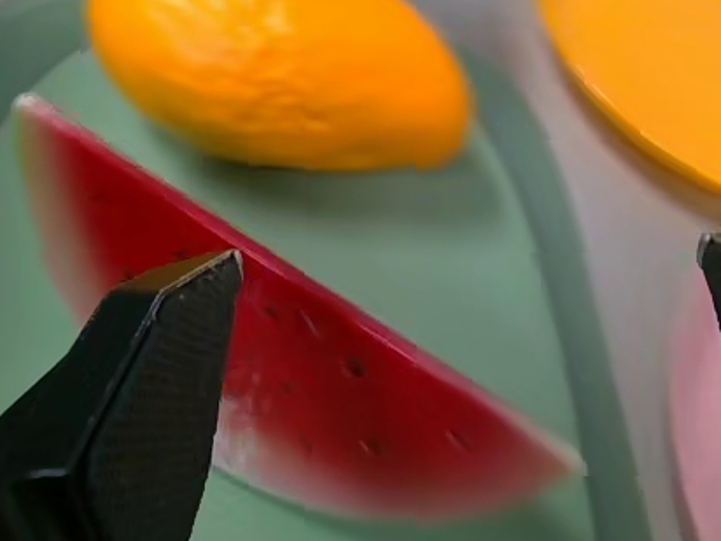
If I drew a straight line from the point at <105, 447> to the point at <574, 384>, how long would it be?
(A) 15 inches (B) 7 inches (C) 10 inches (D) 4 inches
B
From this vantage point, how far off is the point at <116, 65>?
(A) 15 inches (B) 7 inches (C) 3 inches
B
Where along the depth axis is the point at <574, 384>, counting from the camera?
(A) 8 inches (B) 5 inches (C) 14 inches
A
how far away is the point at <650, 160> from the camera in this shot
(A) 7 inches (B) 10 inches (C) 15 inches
B
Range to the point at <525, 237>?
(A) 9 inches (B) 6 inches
A
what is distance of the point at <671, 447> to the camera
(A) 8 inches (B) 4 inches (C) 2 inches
A
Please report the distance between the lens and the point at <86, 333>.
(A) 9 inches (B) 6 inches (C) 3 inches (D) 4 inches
C
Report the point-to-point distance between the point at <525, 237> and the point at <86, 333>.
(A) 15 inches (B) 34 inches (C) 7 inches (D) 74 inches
C
